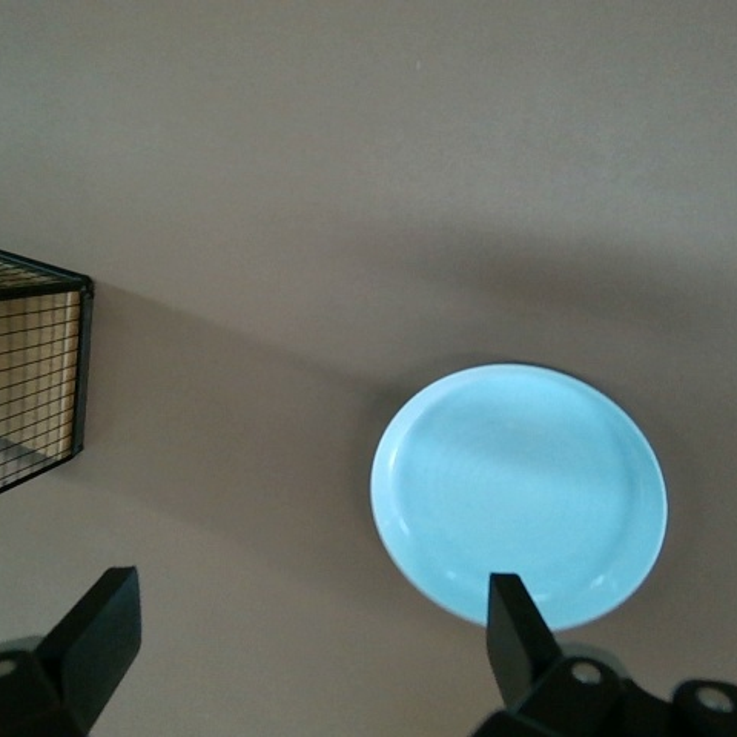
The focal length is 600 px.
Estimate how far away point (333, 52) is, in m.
0.366
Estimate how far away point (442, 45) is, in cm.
34.6
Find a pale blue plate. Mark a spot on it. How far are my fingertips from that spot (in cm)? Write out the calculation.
Where the fingertips would meet: pixel (319, 587), depth ≈ 16.4 cm
Pale blue plate: pixel (510, 469), depth ≈ 39.1 cm
Forward = object depth - fingertip depth = 39.1 - 16.4 = 22.7 cm
Right of the fingertips ≈ 11.1 cm
Down from the fingertips ≈ 0.5 cm
Distance = √(forward² + right² + down²) = √(22.7² + 11.1² + 0.5²) = 25.3 cm
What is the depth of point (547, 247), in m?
0.353
